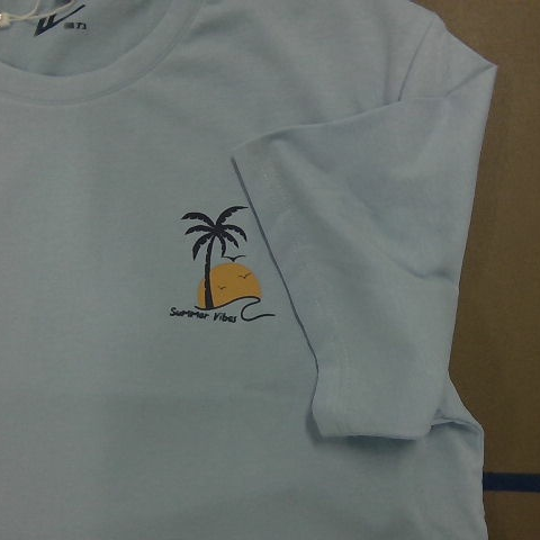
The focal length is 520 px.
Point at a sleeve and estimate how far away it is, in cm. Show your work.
Location: (360, 199)
Edges: (251, 205), (466, 240)
Apparent size = √((466 - 251)² + (240 - 205)²) = 218 px
Actual size ≈ 12.6 cm
Distance from the camera = focal length · actual size / apparent size = 520 · 12.6 / 218 = 30.1 cm
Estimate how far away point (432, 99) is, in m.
0.310
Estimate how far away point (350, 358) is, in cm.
28.9
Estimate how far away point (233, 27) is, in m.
0.324
